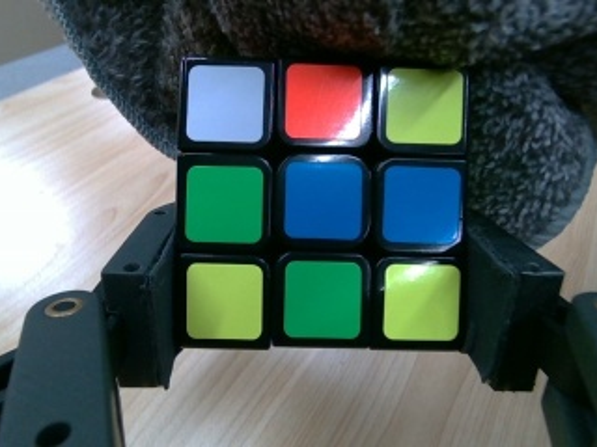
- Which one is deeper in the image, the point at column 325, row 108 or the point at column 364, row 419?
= point at column 364, row 419
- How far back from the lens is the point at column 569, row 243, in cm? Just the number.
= 25.7
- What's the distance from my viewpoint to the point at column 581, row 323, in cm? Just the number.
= 6.7
